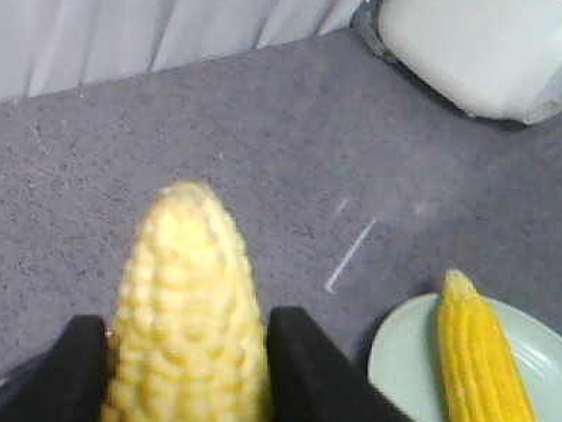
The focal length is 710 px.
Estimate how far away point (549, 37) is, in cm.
64.5
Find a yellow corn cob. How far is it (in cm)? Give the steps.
Position in the image: (492, 418)
Opposite edges: (448, 407), (523, 382)
Size in the image = sqrt((523 - 448)^2 + (407 - 382)^2) = 79 px
Physical size ≈ 5.0 cm
Distance = focal length * physical size / size in the image = 710 * 5.0 / 79 = 44.9 cm
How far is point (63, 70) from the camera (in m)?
0.604
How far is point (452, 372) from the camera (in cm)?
48.0
